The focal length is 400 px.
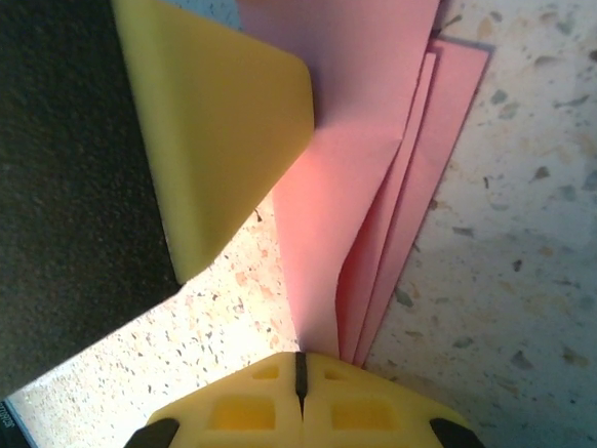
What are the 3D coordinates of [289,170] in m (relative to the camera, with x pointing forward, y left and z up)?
(0.082, 0.002, 0.011)

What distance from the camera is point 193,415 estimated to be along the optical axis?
0.063 m

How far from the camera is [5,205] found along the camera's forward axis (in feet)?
0.128

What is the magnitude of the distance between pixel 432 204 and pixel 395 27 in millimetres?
29

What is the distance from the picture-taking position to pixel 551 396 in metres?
0.062

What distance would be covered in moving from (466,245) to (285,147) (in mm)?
34

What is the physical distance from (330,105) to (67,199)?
48 millimetres

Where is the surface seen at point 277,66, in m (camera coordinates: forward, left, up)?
(0.060, 0.003, 0.024)

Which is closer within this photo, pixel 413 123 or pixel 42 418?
pixel 413 123

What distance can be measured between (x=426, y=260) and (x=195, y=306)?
0.076m

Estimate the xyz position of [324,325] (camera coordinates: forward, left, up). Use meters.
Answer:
(0.087, -0.006, -0.022)

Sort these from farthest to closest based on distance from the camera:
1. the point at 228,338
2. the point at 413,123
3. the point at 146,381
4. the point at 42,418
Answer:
the point at 42,418 > the point at 146,381 > the point at 228,338 > the point at 413,123

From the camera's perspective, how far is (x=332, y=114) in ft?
0.241

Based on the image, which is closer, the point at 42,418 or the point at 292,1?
the point at 292,1

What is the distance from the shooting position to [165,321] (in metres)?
0.135

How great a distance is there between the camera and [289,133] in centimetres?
6.7

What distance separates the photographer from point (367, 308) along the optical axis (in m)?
0.079

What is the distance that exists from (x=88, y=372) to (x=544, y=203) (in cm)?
21.3

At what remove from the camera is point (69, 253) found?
0.043 meters

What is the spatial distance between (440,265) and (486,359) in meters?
0.018

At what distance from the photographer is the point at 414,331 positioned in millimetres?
75

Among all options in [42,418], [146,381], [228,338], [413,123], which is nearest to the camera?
[413,123]

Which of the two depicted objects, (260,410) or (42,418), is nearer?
(260,410)
